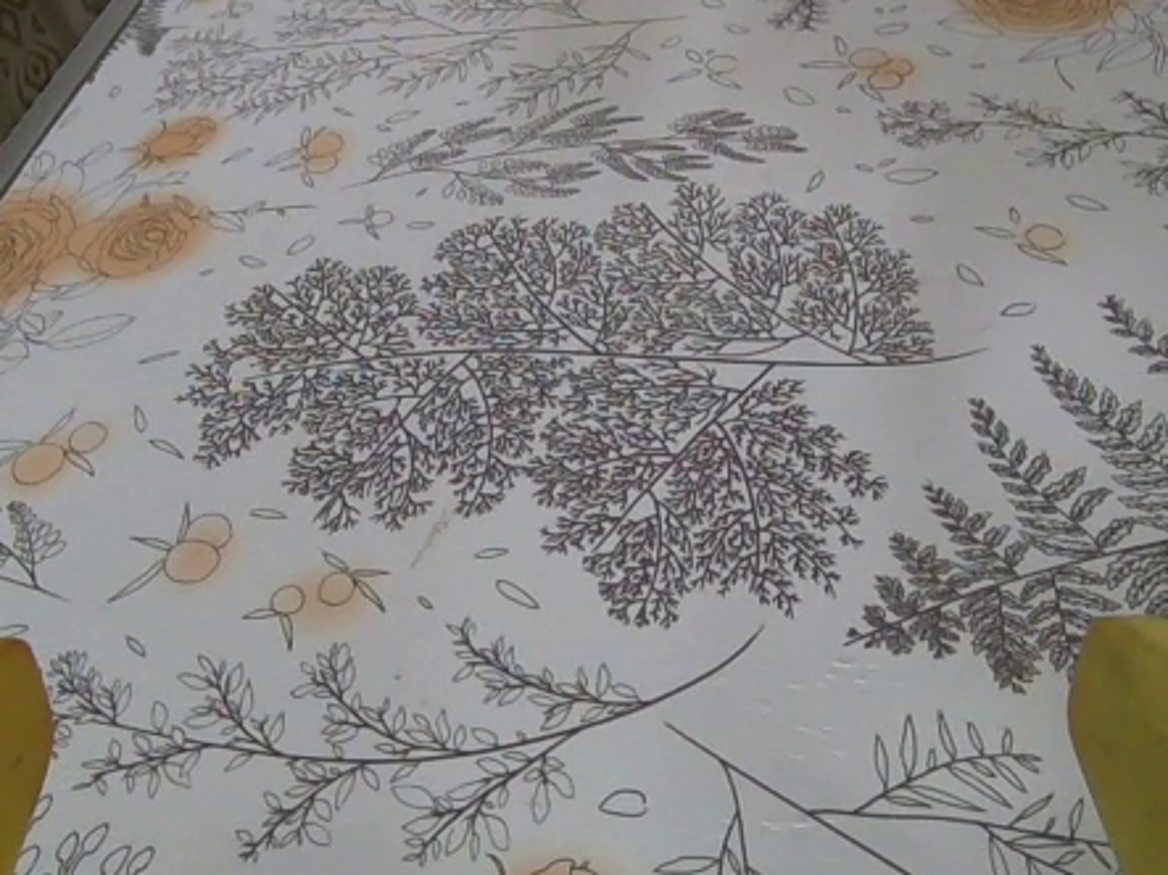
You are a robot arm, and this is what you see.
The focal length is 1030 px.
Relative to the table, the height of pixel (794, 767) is 0.000 m.
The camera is 0.163 m above the table.
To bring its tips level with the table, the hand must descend 0.072 m.
